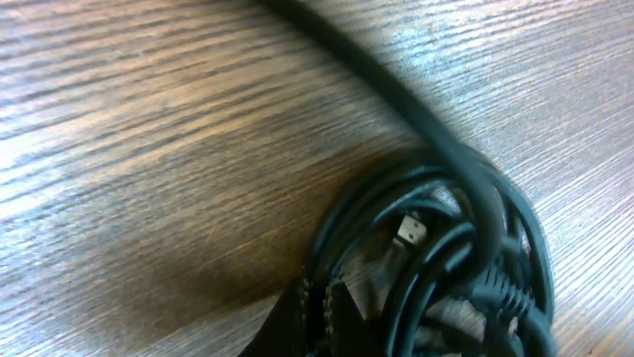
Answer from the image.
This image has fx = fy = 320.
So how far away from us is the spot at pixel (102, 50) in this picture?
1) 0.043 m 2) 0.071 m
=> 2
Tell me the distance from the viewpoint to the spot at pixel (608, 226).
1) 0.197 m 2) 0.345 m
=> 1
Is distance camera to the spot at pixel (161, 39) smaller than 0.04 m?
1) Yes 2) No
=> 2
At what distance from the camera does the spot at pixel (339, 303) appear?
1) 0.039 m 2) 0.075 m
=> 2
